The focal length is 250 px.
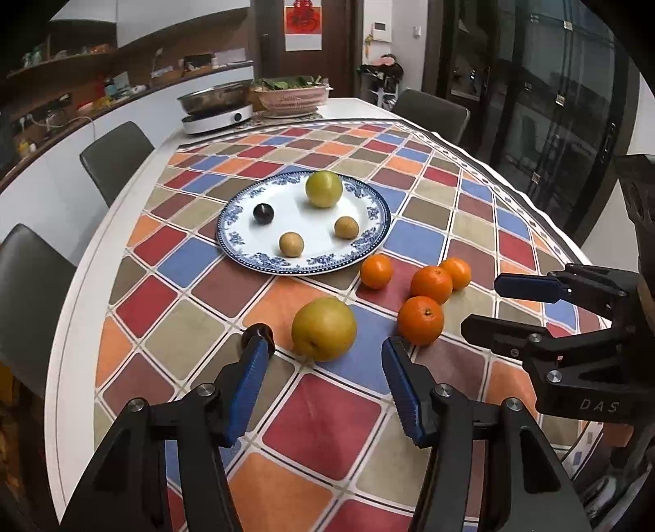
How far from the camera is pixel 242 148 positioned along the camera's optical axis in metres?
0.508

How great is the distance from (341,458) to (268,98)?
2.774 ft

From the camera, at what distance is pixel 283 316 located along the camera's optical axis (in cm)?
22.2

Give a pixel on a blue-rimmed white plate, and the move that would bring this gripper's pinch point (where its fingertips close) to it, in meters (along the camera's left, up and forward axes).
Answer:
(369,213), offset (-0.056, 0.117, 0.177)

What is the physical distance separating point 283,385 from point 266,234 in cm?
17.9

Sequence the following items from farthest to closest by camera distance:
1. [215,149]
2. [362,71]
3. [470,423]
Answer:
[362,71], [215,149], [470,423]

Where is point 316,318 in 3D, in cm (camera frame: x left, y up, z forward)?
(0.5, -2.7, 16.8)

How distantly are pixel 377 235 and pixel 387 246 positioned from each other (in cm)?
1.9

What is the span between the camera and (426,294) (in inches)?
8.22

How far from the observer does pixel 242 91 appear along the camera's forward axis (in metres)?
0.579

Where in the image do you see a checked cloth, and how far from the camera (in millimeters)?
(328,430), 157 millimeters

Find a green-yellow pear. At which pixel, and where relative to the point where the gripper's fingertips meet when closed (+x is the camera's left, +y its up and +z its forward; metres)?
(324, 188), offset (0.001, 0.144, 0.163)

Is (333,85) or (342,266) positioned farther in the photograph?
(333,85)

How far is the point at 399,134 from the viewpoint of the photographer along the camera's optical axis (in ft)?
1.904

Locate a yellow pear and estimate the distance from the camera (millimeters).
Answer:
(324,328), 166 millimeters

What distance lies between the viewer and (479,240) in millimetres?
294

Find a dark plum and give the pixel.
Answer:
(262, 330)

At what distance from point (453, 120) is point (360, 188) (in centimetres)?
57.6

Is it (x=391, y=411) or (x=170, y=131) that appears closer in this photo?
(x=391, y=411)

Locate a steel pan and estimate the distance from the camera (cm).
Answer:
(215, 100), 56.1 cm

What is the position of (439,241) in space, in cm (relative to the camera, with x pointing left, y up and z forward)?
(-14.2, 4.6, 28.9)

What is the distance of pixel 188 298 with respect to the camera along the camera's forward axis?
0.233m

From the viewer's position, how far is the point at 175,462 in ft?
0.425
